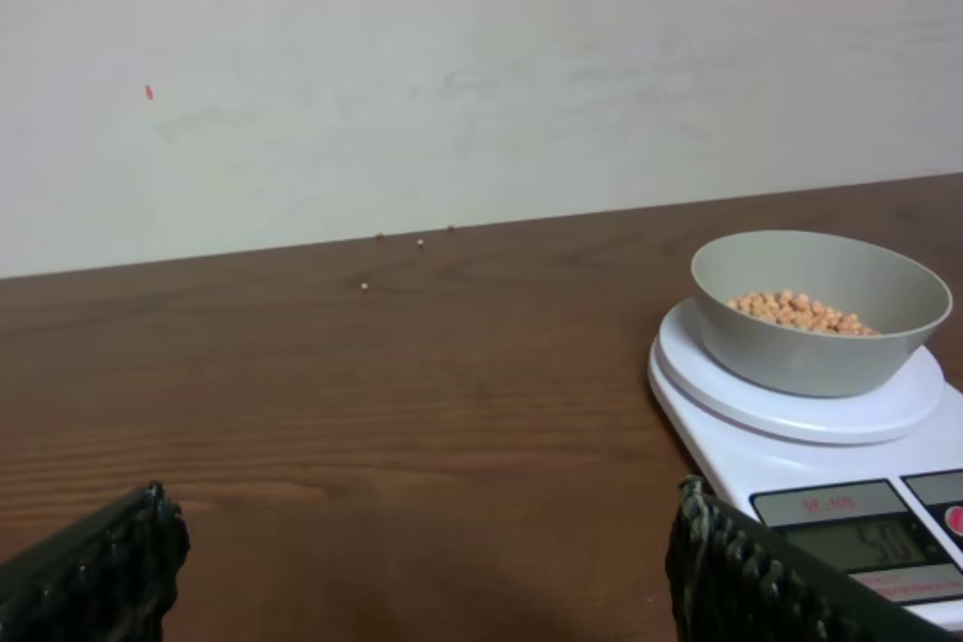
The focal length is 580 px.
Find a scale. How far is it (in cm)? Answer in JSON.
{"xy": [860, 471], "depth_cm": 27.0}
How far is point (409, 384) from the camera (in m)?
0.390
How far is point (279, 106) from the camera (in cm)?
53.7
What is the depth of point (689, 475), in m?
0.304
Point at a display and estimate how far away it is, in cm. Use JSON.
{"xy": [856, 544], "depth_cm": 24.2}
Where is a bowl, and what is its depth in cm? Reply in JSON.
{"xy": [847, 273], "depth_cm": 33.4}
